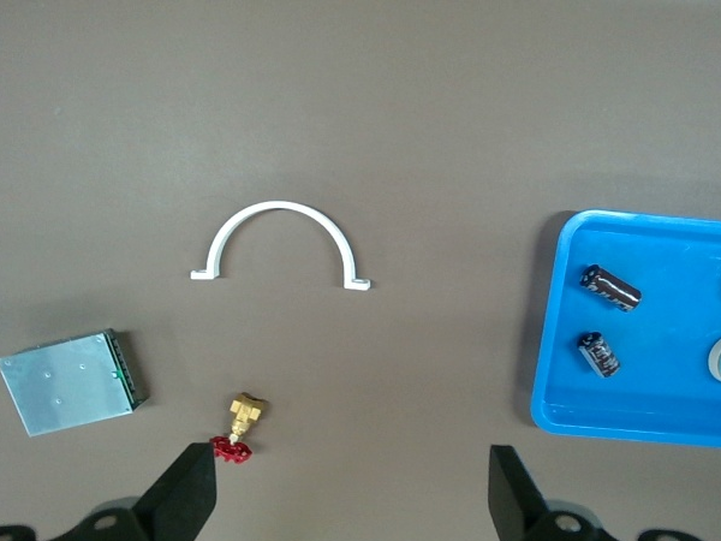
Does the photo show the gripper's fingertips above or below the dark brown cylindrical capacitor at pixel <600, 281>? Below.
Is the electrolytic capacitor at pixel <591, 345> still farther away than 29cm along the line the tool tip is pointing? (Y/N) Y.
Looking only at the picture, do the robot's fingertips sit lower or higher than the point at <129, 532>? Higher.
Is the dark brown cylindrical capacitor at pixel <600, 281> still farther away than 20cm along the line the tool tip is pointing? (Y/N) Y.
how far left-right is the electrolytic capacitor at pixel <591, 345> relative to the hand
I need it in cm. right by 25.0
